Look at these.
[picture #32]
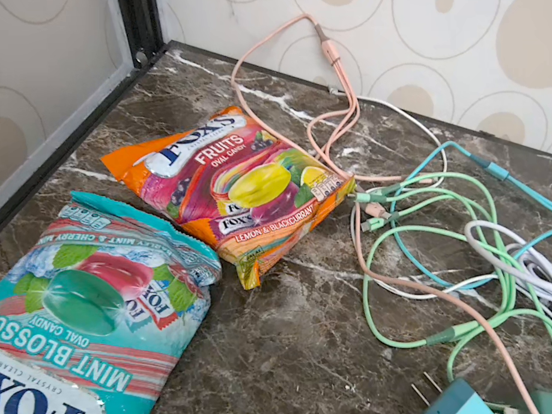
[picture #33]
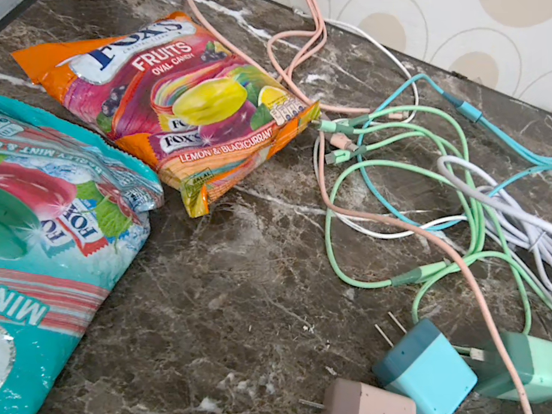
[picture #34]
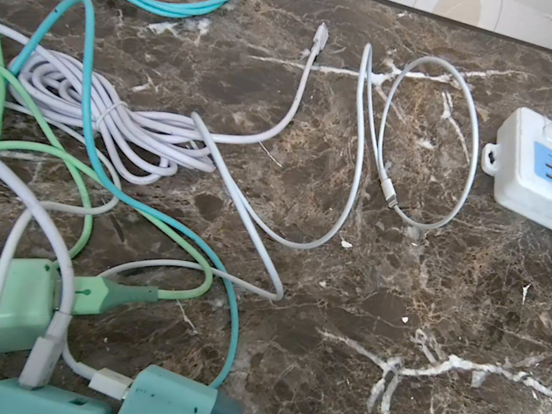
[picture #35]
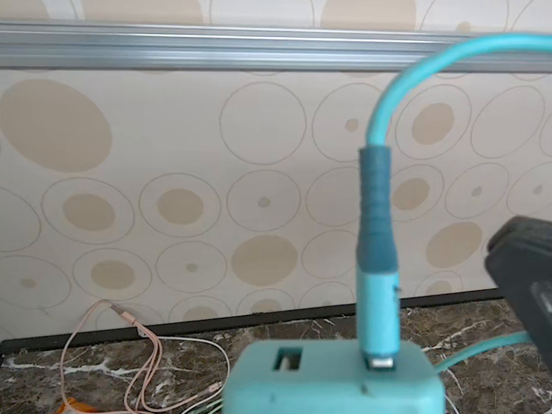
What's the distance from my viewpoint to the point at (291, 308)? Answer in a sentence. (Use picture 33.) I'd estimate 0.243 m.
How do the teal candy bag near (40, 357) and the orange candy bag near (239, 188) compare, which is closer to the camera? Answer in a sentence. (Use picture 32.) The teal candy bag is closer.
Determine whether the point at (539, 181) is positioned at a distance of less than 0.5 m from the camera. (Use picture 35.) No
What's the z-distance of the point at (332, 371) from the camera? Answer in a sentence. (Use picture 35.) It's about 0.070 m away.
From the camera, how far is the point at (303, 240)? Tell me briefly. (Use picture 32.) Maybe 0.327 m.
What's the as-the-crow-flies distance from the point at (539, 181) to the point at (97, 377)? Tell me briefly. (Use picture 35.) ~0.735 m
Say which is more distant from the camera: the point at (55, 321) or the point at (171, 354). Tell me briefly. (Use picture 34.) Probably the point at (171, 354).
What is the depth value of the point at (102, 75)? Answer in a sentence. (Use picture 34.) It's about 0.277 m away.
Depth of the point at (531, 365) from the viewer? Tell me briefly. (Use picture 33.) Somewhere near 0.198 m.
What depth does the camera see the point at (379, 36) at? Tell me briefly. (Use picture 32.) 0.449 m.
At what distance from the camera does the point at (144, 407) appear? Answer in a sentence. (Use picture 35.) The camera is 0.569 m from the point at (144, 407).
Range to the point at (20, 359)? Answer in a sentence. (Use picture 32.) That's 0.235 m.
